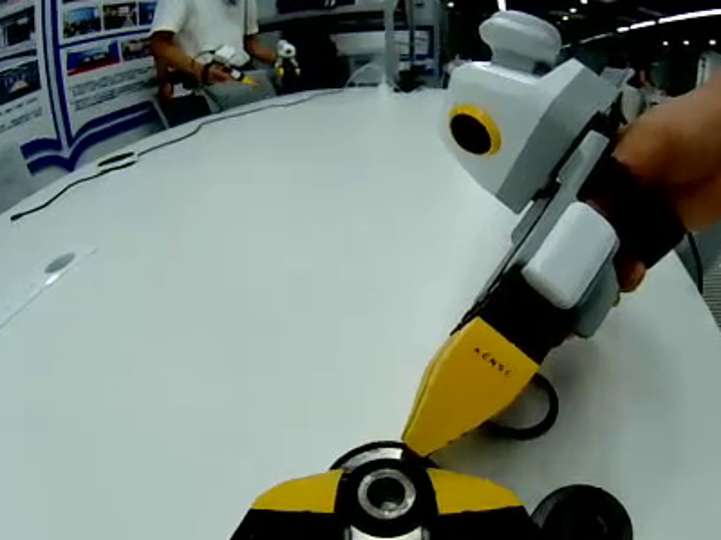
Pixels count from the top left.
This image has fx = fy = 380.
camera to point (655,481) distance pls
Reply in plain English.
111 mm, roughly.
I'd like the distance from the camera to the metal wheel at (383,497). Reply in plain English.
Close to 119 mm.
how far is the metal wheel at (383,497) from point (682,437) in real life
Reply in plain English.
Close to 152 mm.
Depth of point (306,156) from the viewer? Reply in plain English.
Point (306,156) sits about 549 mm away.
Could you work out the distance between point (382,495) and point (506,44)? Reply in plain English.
Roughly 194 mm.
